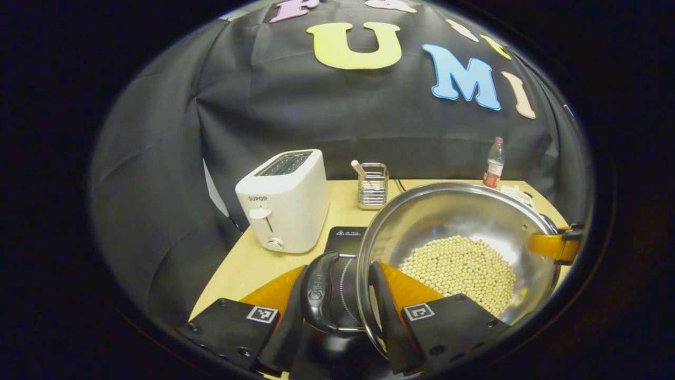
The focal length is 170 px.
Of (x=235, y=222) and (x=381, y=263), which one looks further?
(x=235, y=222)

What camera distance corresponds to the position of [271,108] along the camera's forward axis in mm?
491

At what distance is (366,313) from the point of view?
0.087m

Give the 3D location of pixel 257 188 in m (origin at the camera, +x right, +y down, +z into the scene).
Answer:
(-0.127, -0.009, 0.247)

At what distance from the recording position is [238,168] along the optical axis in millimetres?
613

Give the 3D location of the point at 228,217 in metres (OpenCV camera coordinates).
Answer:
(-0.541, 0.137, 0.706)

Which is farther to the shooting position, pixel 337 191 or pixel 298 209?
pixel 337 191

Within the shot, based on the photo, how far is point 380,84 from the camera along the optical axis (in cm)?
43.6

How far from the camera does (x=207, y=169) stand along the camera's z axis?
0.608 metres

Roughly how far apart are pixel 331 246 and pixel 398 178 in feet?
1.510

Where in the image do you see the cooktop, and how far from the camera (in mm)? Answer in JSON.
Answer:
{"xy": [345, 237], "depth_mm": 293}

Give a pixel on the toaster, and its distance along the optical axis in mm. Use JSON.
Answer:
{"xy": [285, 200], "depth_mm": 251}

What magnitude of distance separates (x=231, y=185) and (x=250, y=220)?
51.4 centimetres

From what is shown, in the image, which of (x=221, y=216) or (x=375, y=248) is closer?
(x=375, y=248)

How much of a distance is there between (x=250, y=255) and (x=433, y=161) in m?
0.685

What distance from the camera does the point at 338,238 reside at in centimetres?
29.2

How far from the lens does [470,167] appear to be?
0.549m

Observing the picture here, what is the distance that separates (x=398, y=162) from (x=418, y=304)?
58.7 centimetres

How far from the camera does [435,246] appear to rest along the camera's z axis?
211 millimetres
